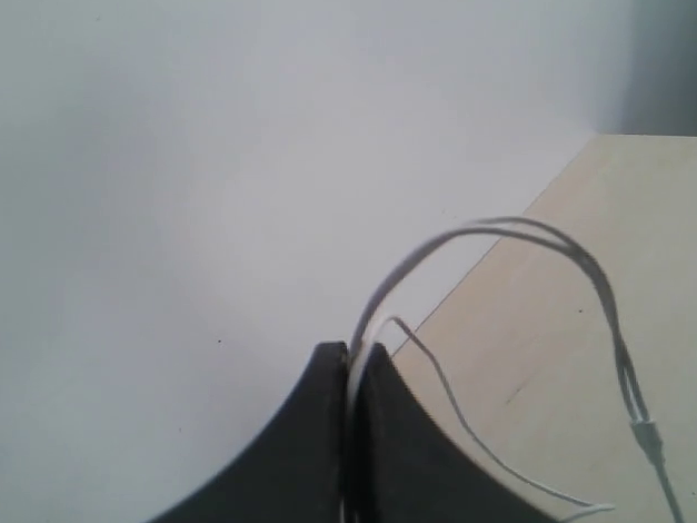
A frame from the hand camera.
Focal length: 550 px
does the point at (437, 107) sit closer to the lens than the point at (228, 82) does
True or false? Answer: false
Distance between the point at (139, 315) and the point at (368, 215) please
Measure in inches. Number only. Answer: 9.0
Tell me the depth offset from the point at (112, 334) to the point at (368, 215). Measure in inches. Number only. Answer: 5.4
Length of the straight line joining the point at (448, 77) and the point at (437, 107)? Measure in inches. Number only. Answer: 1.3
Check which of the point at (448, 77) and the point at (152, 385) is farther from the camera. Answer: point at (448, 77)
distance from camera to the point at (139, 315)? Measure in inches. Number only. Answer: 15.6
